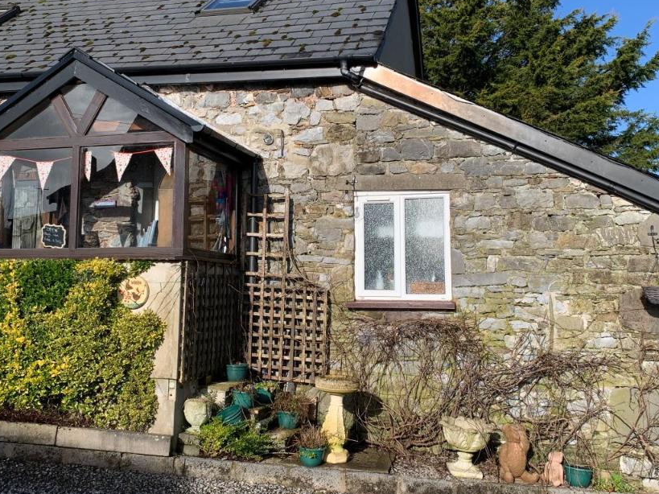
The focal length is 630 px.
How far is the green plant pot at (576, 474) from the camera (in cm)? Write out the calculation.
Opposite edges: (564, 475), (593, 475)
Actual size ≈ 27.2 cm
Size in the image = 593 - 564 = 29 px
Depth = focal length × actual size / size in the image = 630 × 27.2 / 29 = 590.9 cm
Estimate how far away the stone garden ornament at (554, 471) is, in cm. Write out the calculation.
Opposite edges: (553, 450), (554, 487)
Actual size ≈ 33.9 cm
Size in the image = √((554 - 553)² + (487 - 450)²) = 37 px
Depth = focal length × actual size / size in the image = 630 × 33.9 / 37 = 577.2 cm
